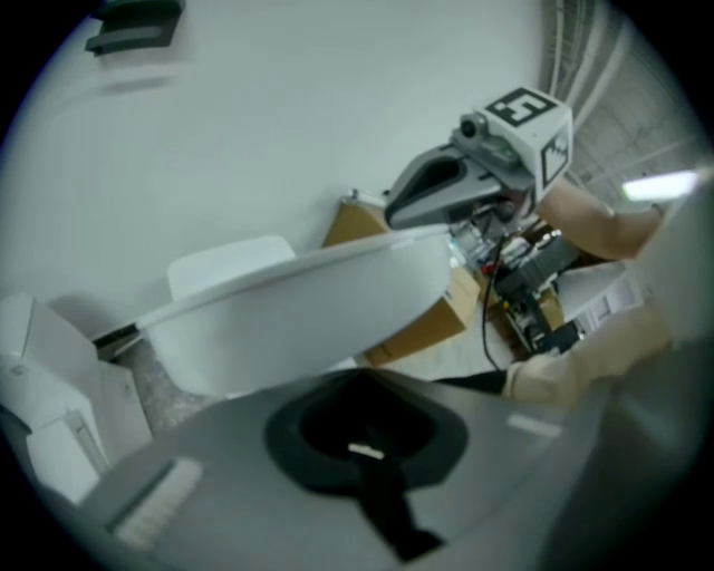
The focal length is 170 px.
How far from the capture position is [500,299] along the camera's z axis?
2.514 m

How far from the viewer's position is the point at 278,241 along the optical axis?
0.557m

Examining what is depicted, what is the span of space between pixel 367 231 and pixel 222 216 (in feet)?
1.901

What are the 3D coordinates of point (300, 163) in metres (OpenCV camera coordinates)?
(-0.206, -0.429, 0.492)

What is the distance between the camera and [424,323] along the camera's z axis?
691mm

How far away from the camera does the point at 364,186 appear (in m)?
0.784

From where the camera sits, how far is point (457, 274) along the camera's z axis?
2.940 ft

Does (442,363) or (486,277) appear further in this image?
(486,277)

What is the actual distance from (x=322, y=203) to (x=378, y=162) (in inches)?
13.22

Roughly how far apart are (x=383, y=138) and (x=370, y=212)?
33.8cm

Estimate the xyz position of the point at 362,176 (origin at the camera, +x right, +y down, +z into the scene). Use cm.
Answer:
(1.1, -52.2, 71.7)

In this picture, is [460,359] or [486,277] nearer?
[460,359]

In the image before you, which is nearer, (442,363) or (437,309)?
(437,309)

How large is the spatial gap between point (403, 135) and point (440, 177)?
763 mm

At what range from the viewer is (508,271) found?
2586mm

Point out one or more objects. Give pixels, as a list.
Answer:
- tilted lid (302, 313)

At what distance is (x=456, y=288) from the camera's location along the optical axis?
30.19 inches

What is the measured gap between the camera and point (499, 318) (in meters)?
2.621
